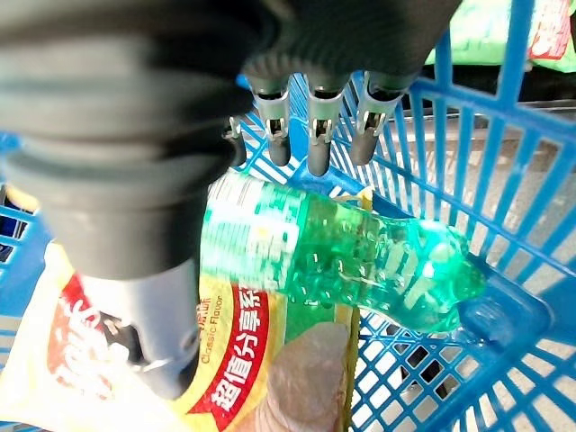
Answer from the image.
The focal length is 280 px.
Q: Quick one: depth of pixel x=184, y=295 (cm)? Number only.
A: 6.3
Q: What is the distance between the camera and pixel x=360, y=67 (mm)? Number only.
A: 73
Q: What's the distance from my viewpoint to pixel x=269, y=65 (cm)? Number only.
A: 6.9
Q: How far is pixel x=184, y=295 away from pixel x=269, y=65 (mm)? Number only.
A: 58
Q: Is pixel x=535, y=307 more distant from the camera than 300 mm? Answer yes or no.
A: No.
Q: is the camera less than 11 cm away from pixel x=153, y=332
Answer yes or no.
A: Yes.
